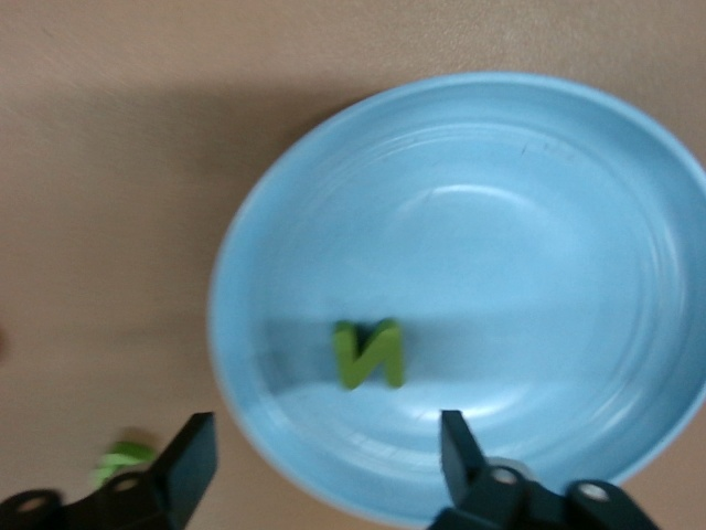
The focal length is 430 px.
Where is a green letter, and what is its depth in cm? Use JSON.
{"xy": [383, 348], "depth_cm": 18.2}
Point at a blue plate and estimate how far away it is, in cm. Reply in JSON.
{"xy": [513, 214], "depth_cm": 16.7}
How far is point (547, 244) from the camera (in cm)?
17.1
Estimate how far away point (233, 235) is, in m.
0.150
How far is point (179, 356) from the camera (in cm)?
20.2
